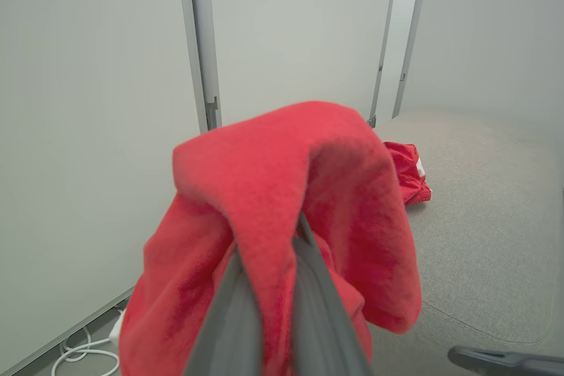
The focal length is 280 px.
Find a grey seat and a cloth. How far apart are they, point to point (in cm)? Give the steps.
Grey seat: pixel (487, 225), depth ~ 47.3 cm
Cloth: pixel (416, 193), depth ~ 47.6 cm
Offset in the image plane ~ 13.7 cm
Depth offset = 47.6 - 47.3 = 0.3 cm
Straight-line distance = sqrt(offset in the image plane**2 + depth offset**2) = sqrt(13.7**2 + 0.3**2) = 13.7 cm
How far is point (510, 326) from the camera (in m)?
0.34
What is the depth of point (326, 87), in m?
1.12
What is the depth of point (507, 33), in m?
1.08
